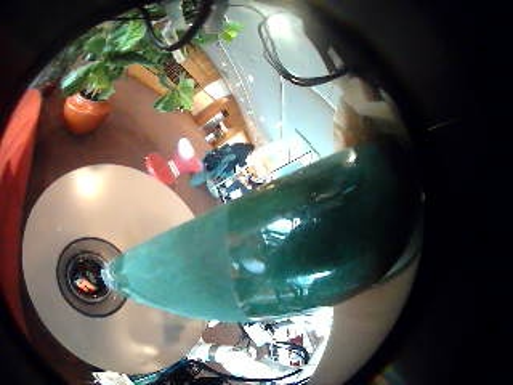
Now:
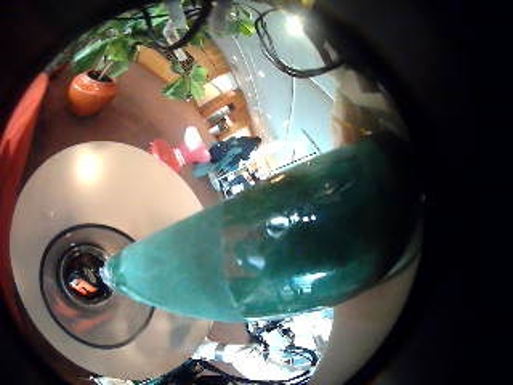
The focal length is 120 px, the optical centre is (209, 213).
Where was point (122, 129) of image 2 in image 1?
[119, 144]
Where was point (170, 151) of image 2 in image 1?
[165, 164]
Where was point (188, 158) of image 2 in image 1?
[182, 169]
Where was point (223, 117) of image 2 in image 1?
[218, 124]
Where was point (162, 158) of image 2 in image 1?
[157, 171]
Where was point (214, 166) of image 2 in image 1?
[209, 173]
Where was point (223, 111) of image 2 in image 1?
[217, 118]
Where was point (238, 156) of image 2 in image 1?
[233, 162]
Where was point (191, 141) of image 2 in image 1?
[185, 152]
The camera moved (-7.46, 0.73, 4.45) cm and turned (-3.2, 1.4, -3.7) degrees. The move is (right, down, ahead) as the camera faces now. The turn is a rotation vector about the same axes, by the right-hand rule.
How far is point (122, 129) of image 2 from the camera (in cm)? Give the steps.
Same point in image 1: (119, 144)
Lens distortion: too large to triangulate
Depth ≈ 116.0 cm
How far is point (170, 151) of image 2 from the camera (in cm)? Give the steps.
Same point in image 1: (165, 164)
Lens distortion: too large to triangulate
Depth ≈ 126.1 cm
